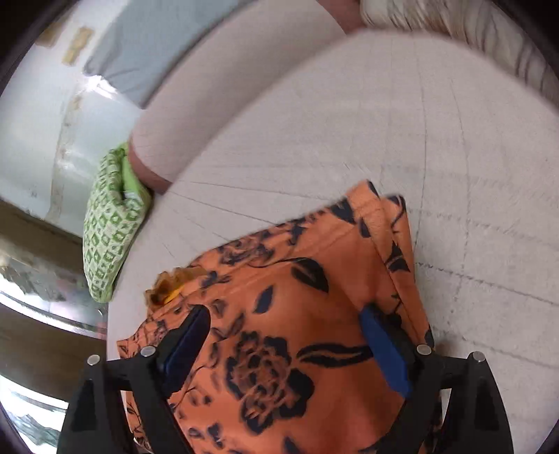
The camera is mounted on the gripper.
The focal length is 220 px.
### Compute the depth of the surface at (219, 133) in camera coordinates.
Depth: 46.5 cm.

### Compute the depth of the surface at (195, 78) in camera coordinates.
Depth: 37.9 cm.

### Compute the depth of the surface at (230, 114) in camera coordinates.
Depth: 44.8 cm.

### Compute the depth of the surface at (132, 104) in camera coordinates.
Depth: 56.2 cm.

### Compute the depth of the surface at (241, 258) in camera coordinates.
Depth: 20.2 cm.

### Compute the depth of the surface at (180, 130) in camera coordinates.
Depth: 46.5 cm.

